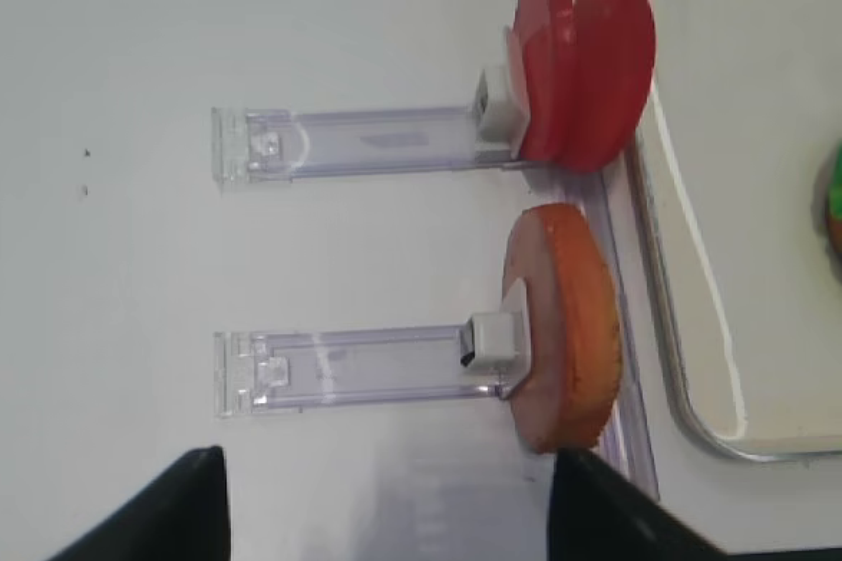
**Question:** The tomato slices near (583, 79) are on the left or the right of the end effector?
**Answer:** right

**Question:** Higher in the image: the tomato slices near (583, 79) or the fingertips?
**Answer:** The tomato slices near (583, 79).

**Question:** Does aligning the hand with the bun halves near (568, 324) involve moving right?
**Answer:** Yes.

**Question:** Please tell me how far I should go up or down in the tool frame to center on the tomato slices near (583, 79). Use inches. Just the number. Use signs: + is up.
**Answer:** 2.1

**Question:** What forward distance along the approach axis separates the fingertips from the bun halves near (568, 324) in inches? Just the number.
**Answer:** 4.1

